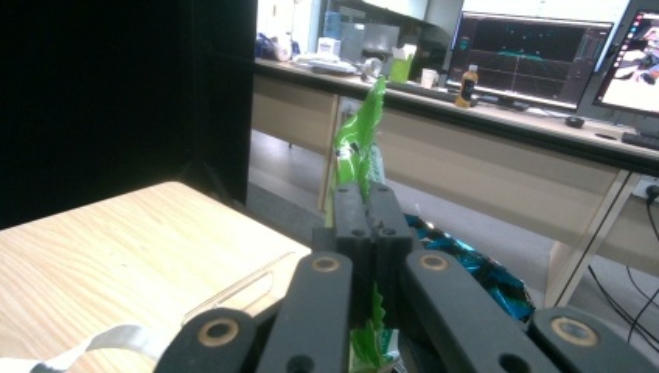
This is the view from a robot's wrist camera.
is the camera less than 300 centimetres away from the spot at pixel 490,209 yes
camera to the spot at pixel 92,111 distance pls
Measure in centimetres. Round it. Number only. 117
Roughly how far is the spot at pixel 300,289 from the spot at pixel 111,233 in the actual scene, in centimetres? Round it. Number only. 55
